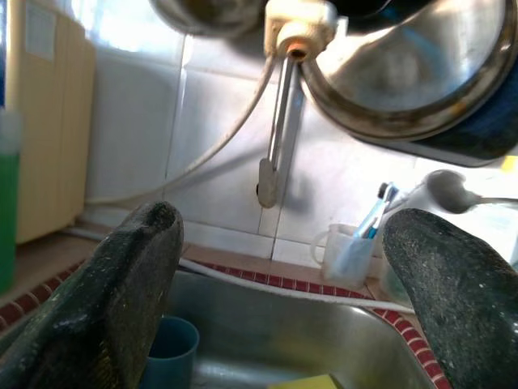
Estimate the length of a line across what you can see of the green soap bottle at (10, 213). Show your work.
Actual size ≈ 16.8 cm
Endpoints: (10, 113), (10, 286)
Size in the image = 286 - 113 = 173 px
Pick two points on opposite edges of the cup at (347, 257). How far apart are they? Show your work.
Actual size ≈ 9.9 cm
Endpoints: (313, 240), (368, 268)
Size in the image = sqrt((368 - 313)^2 + (268 - 240)^2) = 62 px
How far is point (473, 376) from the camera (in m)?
0.066
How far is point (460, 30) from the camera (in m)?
0.387
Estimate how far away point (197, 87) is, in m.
0.506
